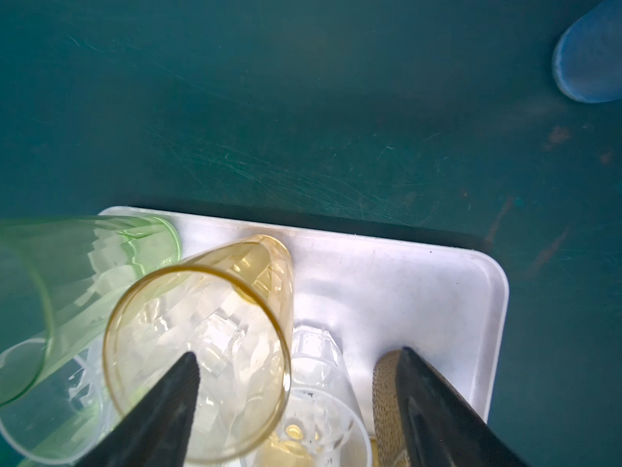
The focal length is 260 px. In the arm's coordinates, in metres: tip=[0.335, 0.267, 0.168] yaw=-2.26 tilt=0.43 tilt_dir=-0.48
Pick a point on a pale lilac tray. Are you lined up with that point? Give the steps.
Pale lilac tray: pixel (421, 291)
Spot straight below the gripper: (305, 271)
Gap right in the image ≈ 0.107 m
Gap up in the image ≈ -0.015 m
Image right, in the arm's axes = (cos(yaw), sin(yaw)) = (cos(-2.26), sin(-2.26)) = (-0.636, -0.772)
Image up, in the arm's axes = (-sin(yaw), cos(yaw)) = (0.772, -0.636)
Move = gap right × image right + gap up × image up = 0.107 × (-0.636, -0.772) + (-0.015) × (0.772, -0.636) = (-0.080, -0.073) m
Target = tip + move = (0.335, 0.267) + (-0.080, -0.073) = (0.255, 0.194) m
Length of the move = √((-0.080)² + (-0.073)²) = 0.108 m
Lined up (within 0.02 m)? 0.108 ≥ 0.02, so no
